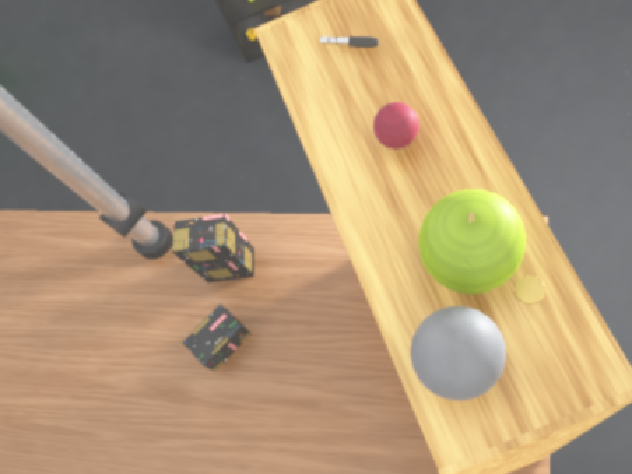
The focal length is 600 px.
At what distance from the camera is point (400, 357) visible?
46.1 cm

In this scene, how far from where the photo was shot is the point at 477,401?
17.06 inches

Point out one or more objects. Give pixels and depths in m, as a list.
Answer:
- coin [529, 290]: 0.456 m
- ball [457, 353]: 0.387 m
- box [217, 337]: 1.120 m

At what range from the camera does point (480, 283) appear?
0.422 metres

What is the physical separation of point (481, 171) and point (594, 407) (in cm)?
21.1

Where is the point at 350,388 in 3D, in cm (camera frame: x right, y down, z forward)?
(6.2, 27.5, 107.8)

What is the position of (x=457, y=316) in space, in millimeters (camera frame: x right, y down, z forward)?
(96, 54, 402)

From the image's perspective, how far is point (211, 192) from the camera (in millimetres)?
2282

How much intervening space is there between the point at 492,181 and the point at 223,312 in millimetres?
737

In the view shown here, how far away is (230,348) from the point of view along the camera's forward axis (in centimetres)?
113.9

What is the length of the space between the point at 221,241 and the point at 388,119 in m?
0.626

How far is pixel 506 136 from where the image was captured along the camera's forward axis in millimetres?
2090

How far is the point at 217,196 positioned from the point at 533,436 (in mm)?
1947

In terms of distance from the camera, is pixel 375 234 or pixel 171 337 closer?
pixel 375 234

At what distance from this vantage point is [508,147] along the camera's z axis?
6.794 feet

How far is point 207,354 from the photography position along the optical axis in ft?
3.644
